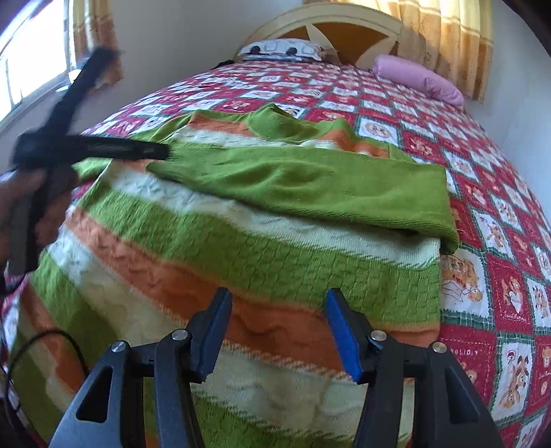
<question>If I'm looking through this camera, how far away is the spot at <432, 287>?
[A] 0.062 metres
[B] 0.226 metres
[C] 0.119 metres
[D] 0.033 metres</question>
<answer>C</answer>
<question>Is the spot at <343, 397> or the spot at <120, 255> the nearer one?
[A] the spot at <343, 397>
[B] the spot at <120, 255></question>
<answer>A</answer>
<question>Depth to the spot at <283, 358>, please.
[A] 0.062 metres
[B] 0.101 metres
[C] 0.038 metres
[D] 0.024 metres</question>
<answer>B</answer>
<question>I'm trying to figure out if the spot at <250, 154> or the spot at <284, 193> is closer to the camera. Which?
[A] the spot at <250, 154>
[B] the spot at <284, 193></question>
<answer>B</answer>
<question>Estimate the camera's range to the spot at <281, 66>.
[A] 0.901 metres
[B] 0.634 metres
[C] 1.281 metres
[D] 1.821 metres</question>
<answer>A</answer>
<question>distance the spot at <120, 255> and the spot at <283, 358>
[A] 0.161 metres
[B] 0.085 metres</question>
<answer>A</answer>
